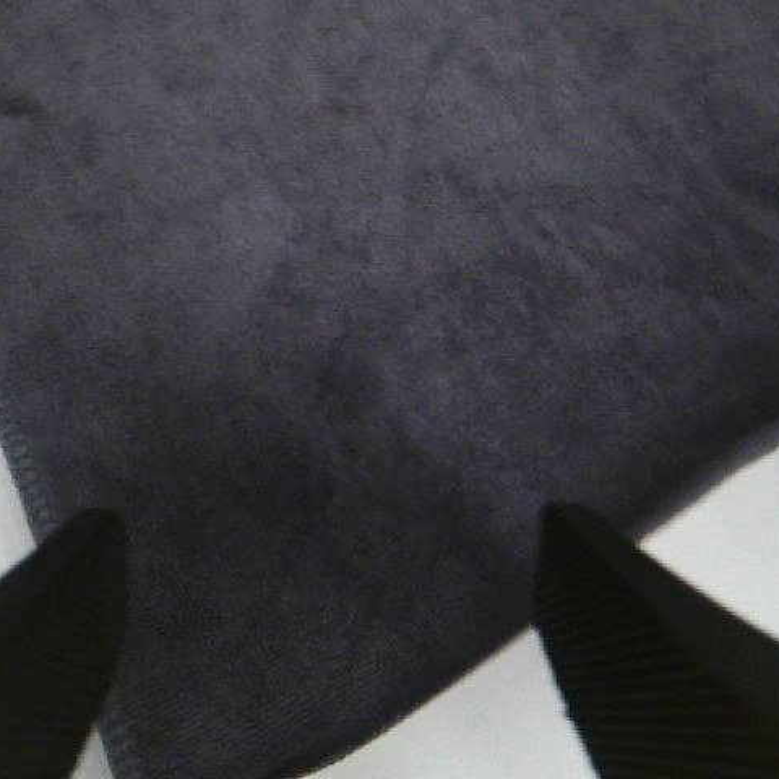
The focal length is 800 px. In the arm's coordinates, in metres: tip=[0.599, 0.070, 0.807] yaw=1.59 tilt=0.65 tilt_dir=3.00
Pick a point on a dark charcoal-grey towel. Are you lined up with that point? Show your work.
Dark charcoal-grey towel: pixel (327, 284)
Going straight down, the gripper lands at: (281, 571)
Error right in the image ≈ 0.012 m
Error up in the image ≈ 0.079 m
Image right, in the arm's axes = (cos(yaw), sin(yaw)) = (cos(1.59), sin(1.59)) = (-0.019, 1.000)
Image up, in the arm's axes = (-sin(yaw), cos(yaw)) = (-1.000, -0.019)
Move = error right × image right + error up × image up = 0.012 × (-0.019, 1.000) + 0.079 × (-1.000, -0.019) = (-0.079, 0.010) m
Goal = tip + move = (0.599, 0.070) + (-0.079, 0.010) = (0.520, 0.080) m
Distance to move = √((-0.079)² + 0.010²) = 0.080 m
Lined up (within 0.02 m)? 0.080 ≥ 0.02, so no
